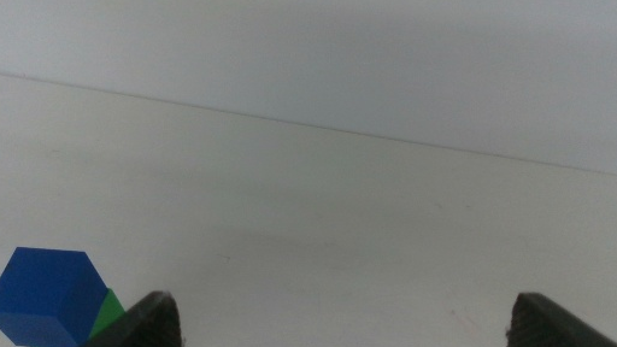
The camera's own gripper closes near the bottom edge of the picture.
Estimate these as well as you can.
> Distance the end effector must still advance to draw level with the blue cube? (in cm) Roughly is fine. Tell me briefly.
About 22 cm, forward only.
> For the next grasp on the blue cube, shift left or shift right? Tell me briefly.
Left for the blue cube.
